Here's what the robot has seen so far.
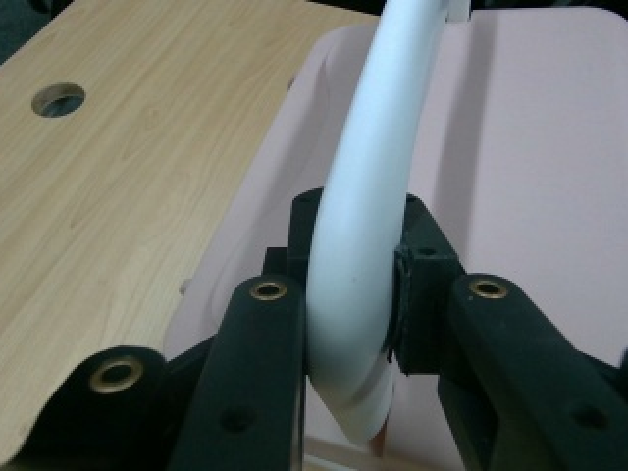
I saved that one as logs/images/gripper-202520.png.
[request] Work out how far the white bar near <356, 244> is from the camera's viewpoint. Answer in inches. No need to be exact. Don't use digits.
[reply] three inches
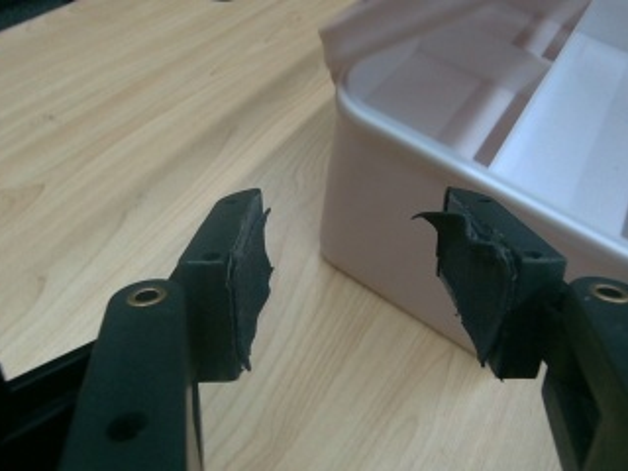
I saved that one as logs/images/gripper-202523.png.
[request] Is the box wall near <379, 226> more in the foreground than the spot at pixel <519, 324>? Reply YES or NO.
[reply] NO
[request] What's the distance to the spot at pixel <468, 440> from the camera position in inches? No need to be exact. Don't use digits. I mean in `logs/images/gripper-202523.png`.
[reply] nine inches
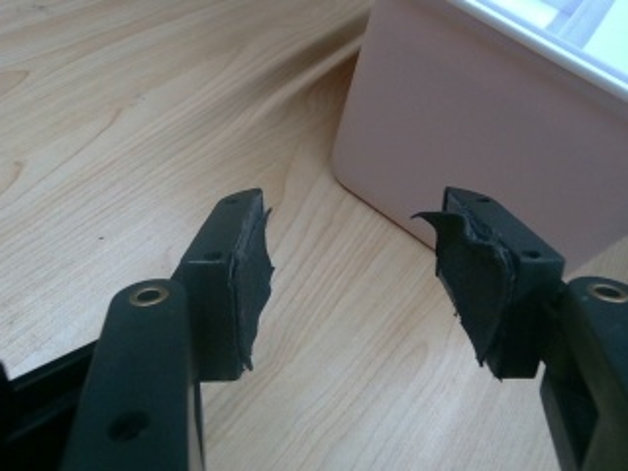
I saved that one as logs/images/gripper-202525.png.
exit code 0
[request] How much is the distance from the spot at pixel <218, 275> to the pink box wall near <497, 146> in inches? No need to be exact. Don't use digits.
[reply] six inches
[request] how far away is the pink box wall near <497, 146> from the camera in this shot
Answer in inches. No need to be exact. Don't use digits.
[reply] seven inches
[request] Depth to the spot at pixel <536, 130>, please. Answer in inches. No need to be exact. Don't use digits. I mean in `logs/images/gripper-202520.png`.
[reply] eight inches
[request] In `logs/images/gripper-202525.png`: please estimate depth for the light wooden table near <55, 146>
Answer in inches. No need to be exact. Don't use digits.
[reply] nine inches
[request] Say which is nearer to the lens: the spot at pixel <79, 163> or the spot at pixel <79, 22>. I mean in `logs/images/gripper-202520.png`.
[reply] the spot at pixel <79, 163>
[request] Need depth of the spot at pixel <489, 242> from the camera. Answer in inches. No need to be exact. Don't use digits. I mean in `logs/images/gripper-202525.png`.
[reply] three inches
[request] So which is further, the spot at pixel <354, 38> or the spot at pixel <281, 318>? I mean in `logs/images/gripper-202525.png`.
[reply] the spot at pixel <354, 38>
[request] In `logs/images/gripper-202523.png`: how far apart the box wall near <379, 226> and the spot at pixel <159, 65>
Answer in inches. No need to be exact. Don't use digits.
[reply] eleven inches
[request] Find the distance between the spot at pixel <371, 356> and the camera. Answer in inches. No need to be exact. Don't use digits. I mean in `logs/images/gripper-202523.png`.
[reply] ten inches
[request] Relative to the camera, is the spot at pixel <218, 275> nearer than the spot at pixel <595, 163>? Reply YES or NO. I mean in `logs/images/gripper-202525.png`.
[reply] YES
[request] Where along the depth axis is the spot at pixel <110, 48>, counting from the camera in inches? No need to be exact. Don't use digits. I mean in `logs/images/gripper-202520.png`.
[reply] eighteen inches
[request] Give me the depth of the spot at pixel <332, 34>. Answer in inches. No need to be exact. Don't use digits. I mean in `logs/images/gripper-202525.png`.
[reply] fourteen inches
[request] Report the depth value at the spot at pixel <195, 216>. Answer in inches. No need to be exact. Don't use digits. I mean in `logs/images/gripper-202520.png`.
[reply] fourteen inches
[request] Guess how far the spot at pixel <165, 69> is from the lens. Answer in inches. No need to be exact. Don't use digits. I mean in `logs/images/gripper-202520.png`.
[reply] eighteen inches
